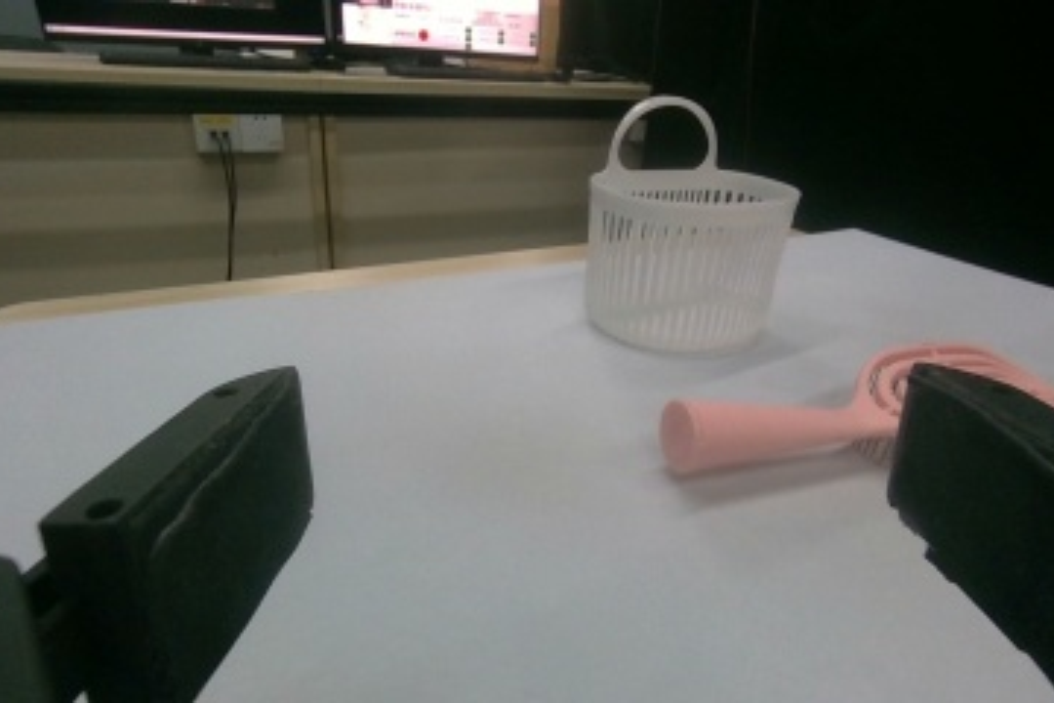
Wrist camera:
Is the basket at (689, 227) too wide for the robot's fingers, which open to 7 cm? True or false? True
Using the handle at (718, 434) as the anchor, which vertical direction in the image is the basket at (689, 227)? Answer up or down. Up
